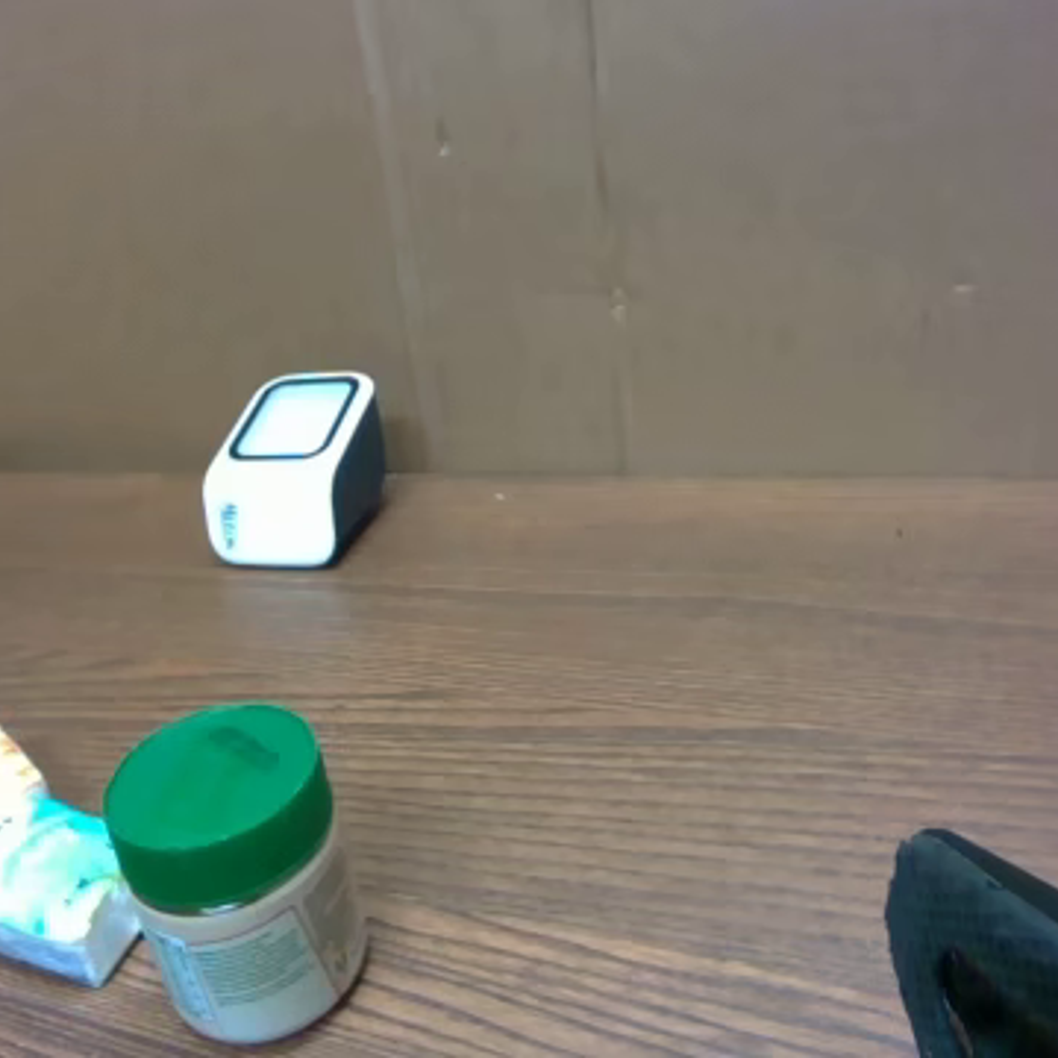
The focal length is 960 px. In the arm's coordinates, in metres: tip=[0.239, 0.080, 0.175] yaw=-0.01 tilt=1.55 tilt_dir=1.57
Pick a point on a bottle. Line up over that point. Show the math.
Bottle: pixel (218, 794)
Spot straight below the gripper: below the picture
Offset right in the picture ≈ -0.080 m
Offset up in the picture ≈ 0.143 m
Picture right, in the arm's axes = (cos(yaw), sin(yaw)) = (cos(-0.01), sin(-0.01)) = (1.000, -0.010)
Picture up, in the arm's axes = (-sin(yaw), cos(yaw)) = (0.010, 1.000)
Move = offset right × picture right + offset up × picture up = -0.080 × (1.000, -0.010) + 0.143 × (0.010, 1.000) = (-0.079, 0.144) m
Goal = tip + move = (0.239, 0.080) + (-0.079, 0.144) = (0.160, 0.224) m
Length of the move = √((-0.079)² + 0.144²) = 0.164 m
Lined up before the move (within 0.02 m)? 0.164 ≥ 0.02, so no
